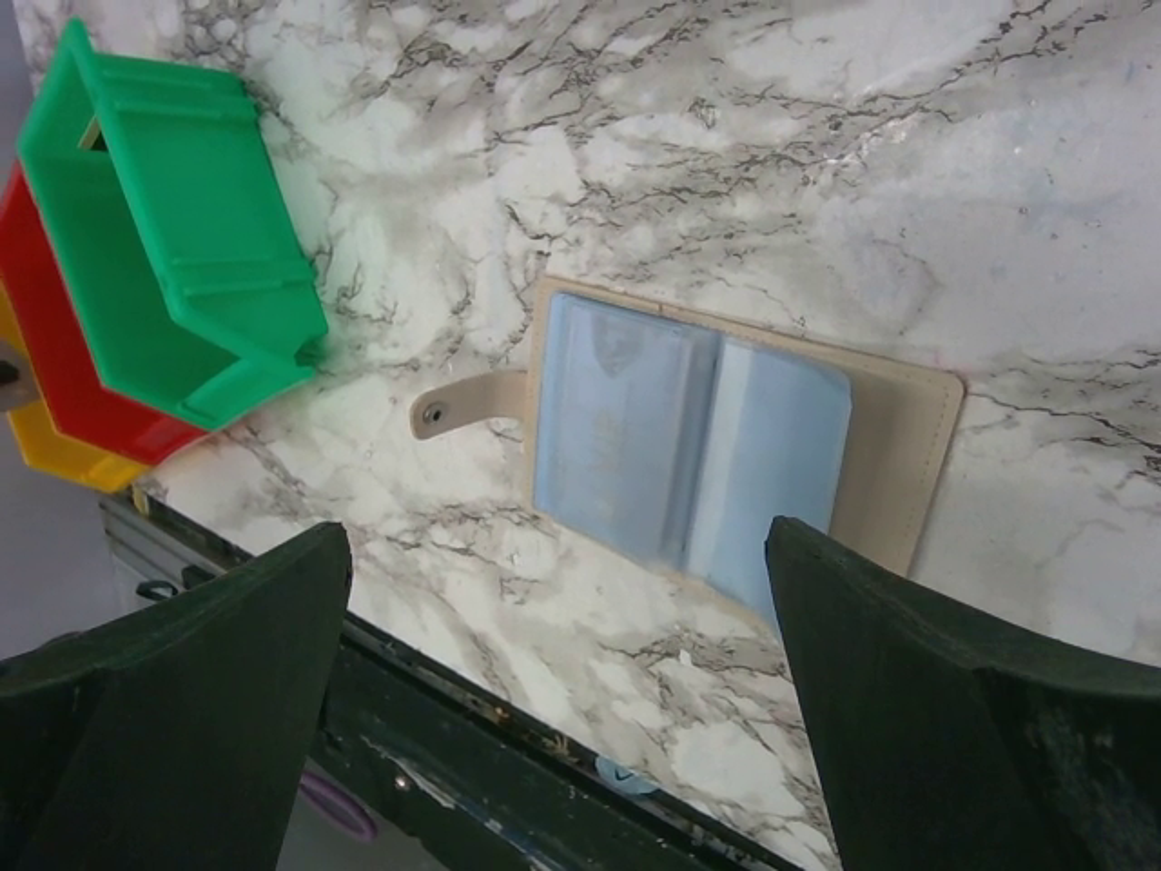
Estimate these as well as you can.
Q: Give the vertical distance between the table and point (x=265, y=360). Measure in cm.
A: Approximately 4.1 cm.
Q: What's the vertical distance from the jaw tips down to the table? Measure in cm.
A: Approximately 11.6 cm.
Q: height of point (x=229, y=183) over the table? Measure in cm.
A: Approximately 2.9 cm.
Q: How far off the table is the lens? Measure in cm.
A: Approximately 21.9 cm.
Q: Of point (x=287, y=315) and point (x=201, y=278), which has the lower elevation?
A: Point (x=287, y=315).
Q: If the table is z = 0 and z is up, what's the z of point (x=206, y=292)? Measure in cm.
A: Approximately 6.2 cm.
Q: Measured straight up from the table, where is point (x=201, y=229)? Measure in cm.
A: Approximately 5.2 cm.
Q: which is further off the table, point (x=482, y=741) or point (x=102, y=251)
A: Point (x=102, y=251).
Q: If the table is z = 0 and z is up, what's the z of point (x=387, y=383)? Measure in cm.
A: Approximately 0.0 cm.
